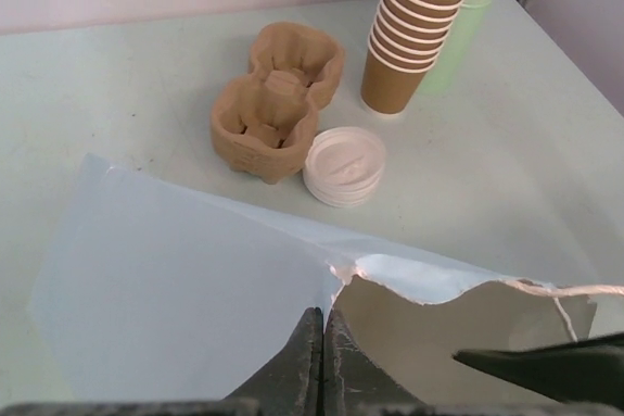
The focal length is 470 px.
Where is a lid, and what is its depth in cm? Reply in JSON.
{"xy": [347, 154], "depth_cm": 54.5}
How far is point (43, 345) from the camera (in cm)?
40.9
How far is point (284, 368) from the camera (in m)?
0.094
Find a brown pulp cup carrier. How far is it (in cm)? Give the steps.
Location: (267, 105)
Opposite edges: (232, 80), (317, 117)
Span in the image = √((317 - 232)² + (117 - 80)²) = 93 px
Real span ≈ 10.1 cm
Distance from the camera = focal length × real span / span in the image = 470 × 10.1 / 93 = 51.0 cm
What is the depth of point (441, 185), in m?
0.597
